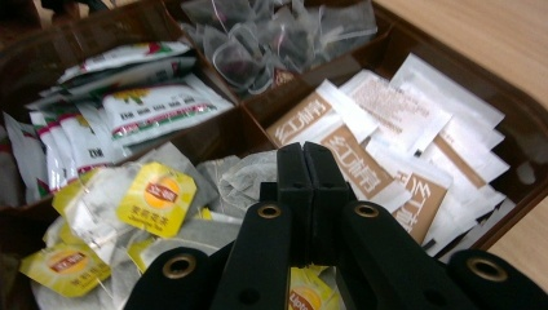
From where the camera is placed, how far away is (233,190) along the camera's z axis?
14.4 cm

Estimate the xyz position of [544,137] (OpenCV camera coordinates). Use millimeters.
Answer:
(135, -9, 139)

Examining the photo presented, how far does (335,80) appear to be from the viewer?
7.74 inches

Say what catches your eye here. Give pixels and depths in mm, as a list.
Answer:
- yellow-tagged tea bags (155,196): 130 mm

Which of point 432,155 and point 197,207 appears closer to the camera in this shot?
point 197,207

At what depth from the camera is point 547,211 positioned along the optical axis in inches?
7.01

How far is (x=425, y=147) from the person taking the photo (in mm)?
168

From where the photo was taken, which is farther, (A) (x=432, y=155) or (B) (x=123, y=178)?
(A) (x=432, y=155)

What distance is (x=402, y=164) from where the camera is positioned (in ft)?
0.53

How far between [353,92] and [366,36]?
42 mm

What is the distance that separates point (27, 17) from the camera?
27.3 cm

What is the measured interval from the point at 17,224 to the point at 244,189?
105 millimetres

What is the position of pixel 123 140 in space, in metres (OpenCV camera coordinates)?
(-0.077, -0.007, 0.143)

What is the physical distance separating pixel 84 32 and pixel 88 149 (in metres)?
0.10

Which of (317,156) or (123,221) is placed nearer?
(317,156)

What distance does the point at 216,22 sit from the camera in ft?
0.72

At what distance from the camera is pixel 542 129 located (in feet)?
0.46

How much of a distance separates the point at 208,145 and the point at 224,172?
18mm
